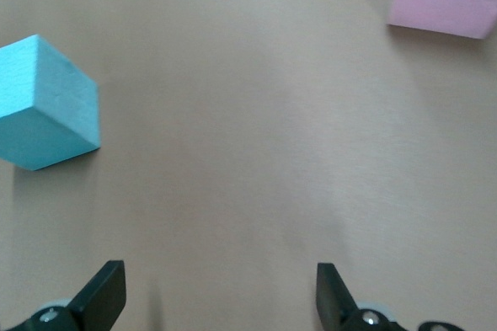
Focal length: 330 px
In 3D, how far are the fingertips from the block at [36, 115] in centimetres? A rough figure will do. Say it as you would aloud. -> Fifteen centimetres
